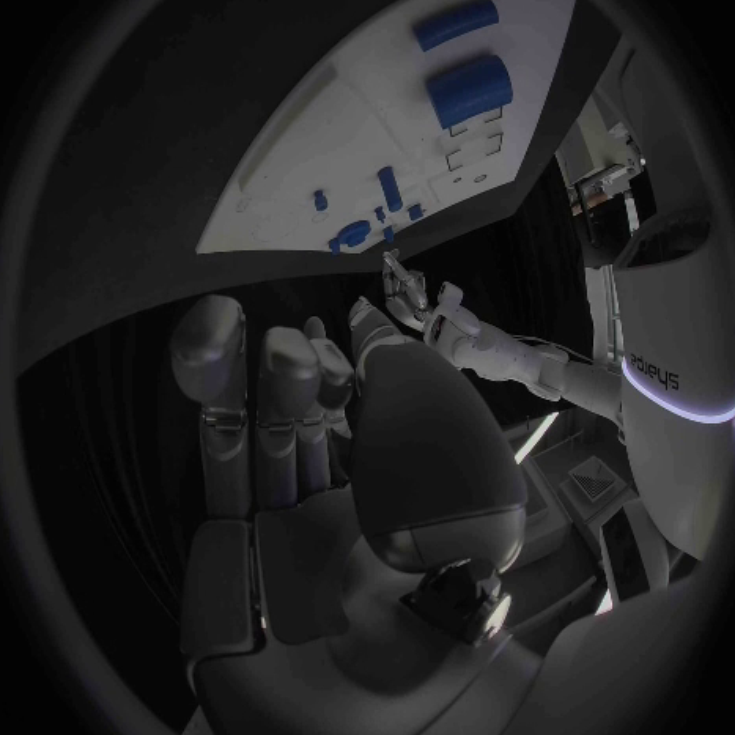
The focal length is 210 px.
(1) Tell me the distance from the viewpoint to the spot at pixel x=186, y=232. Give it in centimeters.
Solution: Roughly 15.2 cm from the viewpoint.
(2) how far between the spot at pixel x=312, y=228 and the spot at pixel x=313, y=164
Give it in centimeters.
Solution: 14.9 cm or so.
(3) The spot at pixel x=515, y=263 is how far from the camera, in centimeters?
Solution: 121.4 cm, roughly.
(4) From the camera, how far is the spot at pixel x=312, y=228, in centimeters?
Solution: That's 28.2 cm.
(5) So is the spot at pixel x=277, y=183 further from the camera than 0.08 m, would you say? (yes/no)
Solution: yes
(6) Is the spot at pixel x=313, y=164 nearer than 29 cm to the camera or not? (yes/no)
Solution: yes
